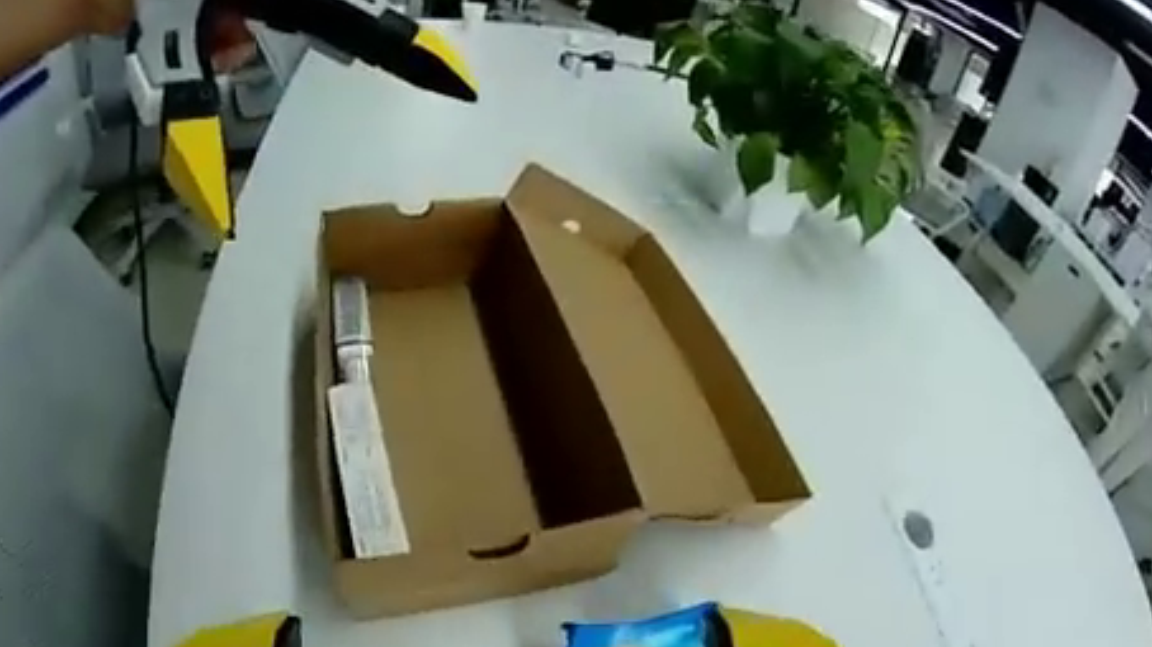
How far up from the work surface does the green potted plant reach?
27 centimetres
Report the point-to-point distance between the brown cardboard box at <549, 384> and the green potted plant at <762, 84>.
42 centimetres
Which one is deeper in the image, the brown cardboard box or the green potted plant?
The green potted plant
